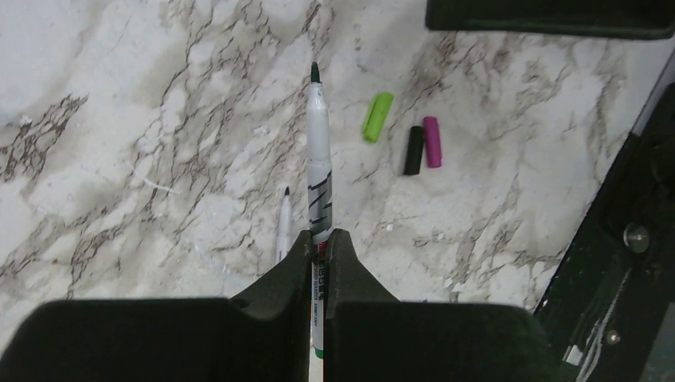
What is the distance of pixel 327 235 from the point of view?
0.434 feet

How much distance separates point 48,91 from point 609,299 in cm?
47.7

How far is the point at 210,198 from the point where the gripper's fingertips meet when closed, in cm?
12.5

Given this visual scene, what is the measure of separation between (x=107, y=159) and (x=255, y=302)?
0.693ft

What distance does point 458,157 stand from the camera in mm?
295

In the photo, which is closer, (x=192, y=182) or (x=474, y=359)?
(x=474, y=359)

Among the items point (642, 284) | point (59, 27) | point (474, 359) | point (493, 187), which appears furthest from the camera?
point (642, 284)

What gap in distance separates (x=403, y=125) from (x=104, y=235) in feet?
0.758

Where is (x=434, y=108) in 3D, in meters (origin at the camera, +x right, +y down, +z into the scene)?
(0.080, -0.074, 0.295)

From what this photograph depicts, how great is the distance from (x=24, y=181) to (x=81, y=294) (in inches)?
3.12

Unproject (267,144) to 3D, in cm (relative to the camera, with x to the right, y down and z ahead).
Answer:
(-5.4, -3.8, 25.5)

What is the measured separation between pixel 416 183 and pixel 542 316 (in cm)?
16.3

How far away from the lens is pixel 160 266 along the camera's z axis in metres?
0.228

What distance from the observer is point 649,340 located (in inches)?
12.62

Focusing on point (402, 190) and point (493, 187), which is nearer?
point (402, 190)

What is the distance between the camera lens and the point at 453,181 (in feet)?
0.956

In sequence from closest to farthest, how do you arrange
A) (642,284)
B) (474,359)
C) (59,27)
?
1. (474,359)
2. (59,27)
3. (642,284)

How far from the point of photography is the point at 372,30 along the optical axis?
28.8cm

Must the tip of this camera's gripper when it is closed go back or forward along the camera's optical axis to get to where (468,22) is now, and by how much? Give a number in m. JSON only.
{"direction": "back", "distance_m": 0.026}

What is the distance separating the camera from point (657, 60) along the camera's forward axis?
14.64 inches

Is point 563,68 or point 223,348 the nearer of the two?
point 223,348

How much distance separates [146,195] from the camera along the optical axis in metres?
0.231

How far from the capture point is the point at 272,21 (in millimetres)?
267

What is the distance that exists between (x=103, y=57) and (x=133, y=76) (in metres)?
0.022

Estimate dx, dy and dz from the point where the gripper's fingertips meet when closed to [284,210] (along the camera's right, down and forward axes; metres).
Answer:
(-0.033, -0.008, 0.098)

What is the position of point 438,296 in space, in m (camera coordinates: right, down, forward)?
(0.078, 0.081, 0.276)

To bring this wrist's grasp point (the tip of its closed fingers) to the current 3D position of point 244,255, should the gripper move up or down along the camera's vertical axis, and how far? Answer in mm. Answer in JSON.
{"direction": "down", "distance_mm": 24}
